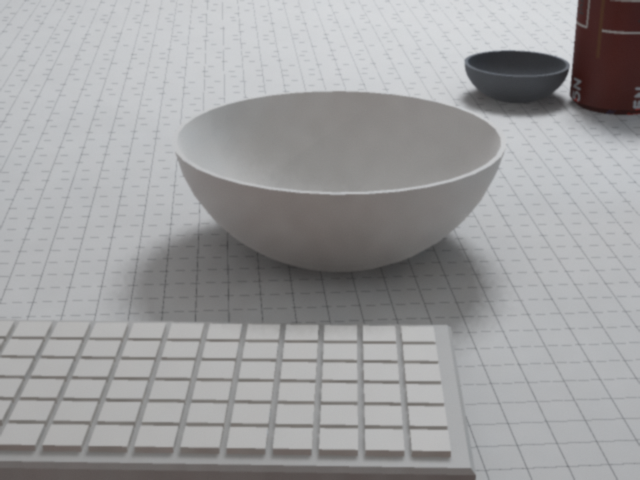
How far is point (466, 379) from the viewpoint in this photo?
0.569 meters

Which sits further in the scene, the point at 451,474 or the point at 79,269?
the point at 79,269

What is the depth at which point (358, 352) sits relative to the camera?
56.5 cm

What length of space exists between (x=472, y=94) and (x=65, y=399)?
0.596 metres

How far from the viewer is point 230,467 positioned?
1.564ft

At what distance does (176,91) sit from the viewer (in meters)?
1.033

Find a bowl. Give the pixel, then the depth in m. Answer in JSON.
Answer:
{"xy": [338, 160], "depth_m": 0.782}

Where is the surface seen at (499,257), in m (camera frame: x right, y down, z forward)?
(0.107, 0.010, 0.703)

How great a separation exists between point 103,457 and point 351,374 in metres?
0.121

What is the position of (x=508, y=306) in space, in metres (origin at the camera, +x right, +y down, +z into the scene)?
(0.103, 0.036, 0.642)

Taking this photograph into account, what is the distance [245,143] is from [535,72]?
1.233 ft

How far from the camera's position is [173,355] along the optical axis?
555mm

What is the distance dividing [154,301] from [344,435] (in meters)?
0.192

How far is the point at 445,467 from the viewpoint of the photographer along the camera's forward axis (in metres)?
0.476

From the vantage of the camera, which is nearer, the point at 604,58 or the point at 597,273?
the point at 597,273

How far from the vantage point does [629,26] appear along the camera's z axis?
93.6cm

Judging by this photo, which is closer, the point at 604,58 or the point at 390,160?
the point at 390,160

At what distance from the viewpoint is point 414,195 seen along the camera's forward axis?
0.616 meters
